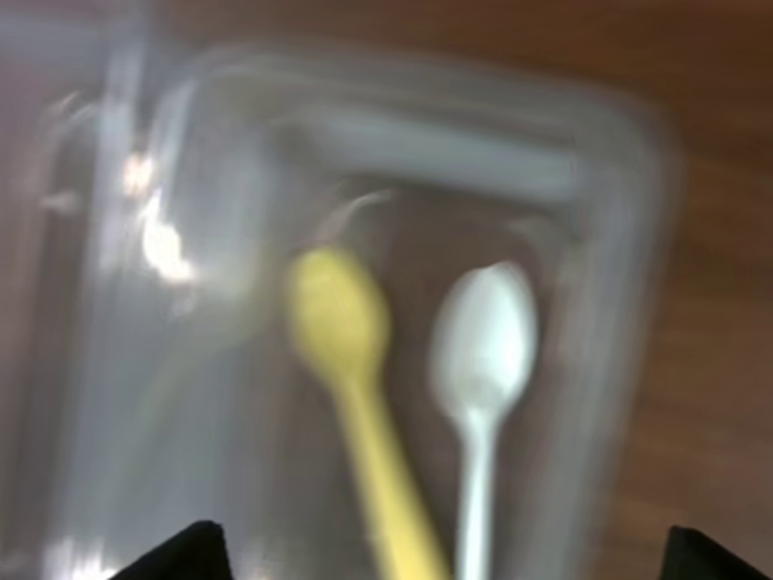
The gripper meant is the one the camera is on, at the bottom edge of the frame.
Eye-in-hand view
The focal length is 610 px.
**If the gripper moves 290 mm in the direction it points, is it still short of the white spoon seen at (x=484, y=333), or not?
(a) Yes (b) No**
(b) No

**If I wanted my jaws lined up with the white spoon seen at (x=484, y=333), how far would I slide sideways? A rough figure will do.**
Right 15 mm

